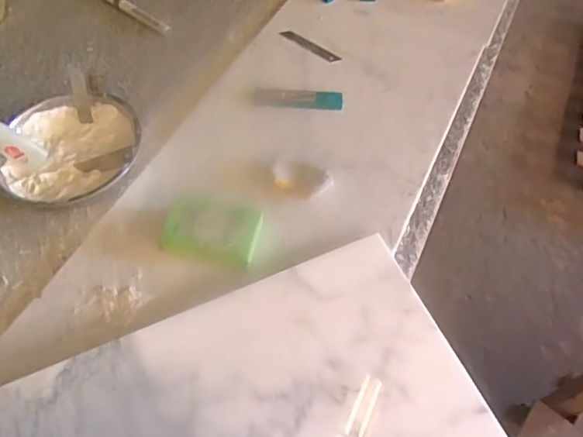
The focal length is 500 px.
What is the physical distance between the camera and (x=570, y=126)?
164.1 centimetres

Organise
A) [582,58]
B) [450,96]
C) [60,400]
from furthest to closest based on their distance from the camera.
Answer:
1. [582,58]
2. [450,96]
3. [60,400]

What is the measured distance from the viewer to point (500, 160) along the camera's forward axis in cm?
162.7

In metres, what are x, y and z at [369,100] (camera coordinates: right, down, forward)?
(0.103, -0.156, 0.664)

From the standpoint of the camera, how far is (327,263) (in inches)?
20.15

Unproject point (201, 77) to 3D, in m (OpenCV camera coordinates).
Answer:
(-0.122, -0.191, 0.681)

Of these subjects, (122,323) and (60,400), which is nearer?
(60,400)

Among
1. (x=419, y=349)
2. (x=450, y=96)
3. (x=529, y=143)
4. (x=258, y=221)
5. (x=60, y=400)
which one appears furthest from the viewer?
(x=529, y=143)

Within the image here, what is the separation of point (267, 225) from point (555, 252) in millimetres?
1220

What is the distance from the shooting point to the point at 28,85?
0.667 m

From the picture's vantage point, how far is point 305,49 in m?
0.710

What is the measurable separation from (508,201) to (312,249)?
47.44 inches

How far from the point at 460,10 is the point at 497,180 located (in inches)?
36.42

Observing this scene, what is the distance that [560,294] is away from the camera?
1362mm

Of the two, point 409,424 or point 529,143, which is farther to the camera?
point 529,143

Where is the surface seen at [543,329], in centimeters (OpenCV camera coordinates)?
(63.8, 28.2, 128.0)

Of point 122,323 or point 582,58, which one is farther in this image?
point 582,58

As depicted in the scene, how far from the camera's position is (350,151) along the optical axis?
60.3 centimetres

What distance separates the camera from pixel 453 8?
774 millimetres

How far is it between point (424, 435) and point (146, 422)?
0.241 meters

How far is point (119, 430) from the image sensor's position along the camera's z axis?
1.362 ft

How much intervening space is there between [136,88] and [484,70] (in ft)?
1.599

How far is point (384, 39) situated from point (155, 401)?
568 millimetres
